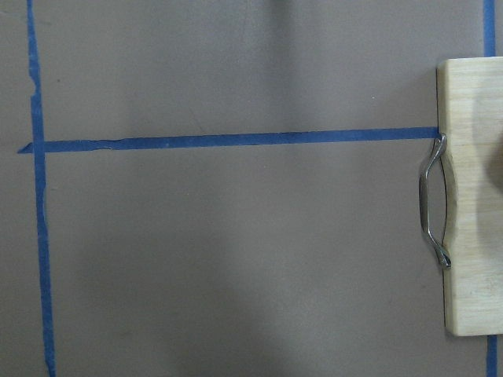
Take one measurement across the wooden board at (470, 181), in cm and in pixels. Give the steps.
True size ≈ 23.7 cm
Edge pixels: (470, 59), (470, 334)
Apparent size = 334 - 59 = 275 px
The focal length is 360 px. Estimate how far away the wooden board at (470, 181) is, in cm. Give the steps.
Depth = focal length · true size / apparent size = 360 · 23.7 / 275 = 31.0 cm
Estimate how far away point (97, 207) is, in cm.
32.4
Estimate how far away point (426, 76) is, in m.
0.32
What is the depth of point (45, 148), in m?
0.32
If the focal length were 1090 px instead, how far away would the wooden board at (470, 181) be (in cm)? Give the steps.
Depth = focal length · true size / apparent size = 1090 · 23.7 / 275 = 93.9 cm
